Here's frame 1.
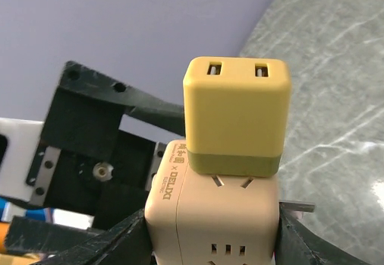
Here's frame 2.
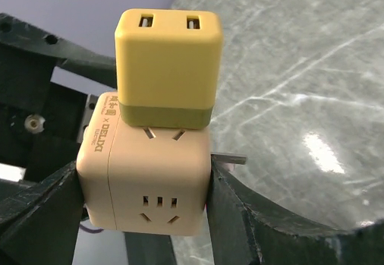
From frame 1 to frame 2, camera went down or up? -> Down.
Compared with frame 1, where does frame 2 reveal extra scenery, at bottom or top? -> Bottom.
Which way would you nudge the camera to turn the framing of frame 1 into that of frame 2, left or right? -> Right.
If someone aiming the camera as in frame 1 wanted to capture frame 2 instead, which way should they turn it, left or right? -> Right.
